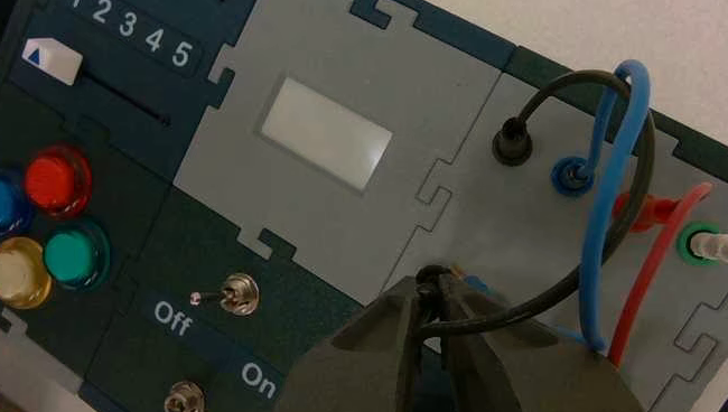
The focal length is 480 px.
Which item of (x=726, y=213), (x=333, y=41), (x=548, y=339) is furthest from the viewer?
(x=333, y=41)

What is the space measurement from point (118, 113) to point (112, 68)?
0.020m

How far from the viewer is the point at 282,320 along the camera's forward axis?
0.194m

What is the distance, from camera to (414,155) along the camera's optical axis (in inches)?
6.93

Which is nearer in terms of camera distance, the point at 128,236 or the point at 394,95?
the point at 394,95

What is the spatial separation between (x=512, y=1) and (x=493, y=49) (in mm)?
101

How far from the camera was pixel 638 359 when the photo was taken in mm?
154

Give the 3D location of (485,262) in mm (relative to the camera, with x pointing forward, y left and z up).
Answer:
(169, -44, -20)

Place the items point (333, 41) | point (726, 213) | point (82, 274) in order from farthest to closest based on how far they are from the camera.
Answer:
point (82, 274), point (333, 41), point (726, 213)

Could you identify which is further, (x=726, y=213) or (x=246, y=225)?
(x=246, y=225)

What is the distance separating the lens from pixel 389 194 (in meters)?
0.179

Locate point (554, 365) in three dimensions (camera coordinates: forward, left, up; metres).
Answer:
(0.078, -0.033, -0.027)

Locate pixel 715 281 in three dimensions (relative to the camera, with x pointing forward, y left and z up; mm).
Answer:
(147, -116, -25)

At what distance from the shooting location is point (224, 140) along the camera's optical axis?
0.200 meters

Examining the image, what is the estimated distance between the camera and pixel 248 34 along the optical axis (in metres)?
0.195

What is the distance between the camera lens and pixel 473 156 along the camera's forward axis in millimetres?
169

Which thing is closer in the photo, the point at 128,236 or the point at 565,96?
the point at 565,96

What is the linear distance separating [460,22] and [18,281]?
221 millimetres

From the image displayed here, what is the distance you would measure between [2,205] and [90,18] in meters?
0.093

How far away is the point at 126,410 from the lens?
0.720 ft

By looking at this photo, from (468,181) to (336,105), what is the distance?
59 mm

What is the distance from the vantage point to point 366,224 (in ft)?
0.598

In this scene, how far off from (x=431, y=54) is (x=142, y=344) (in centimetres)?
17.3
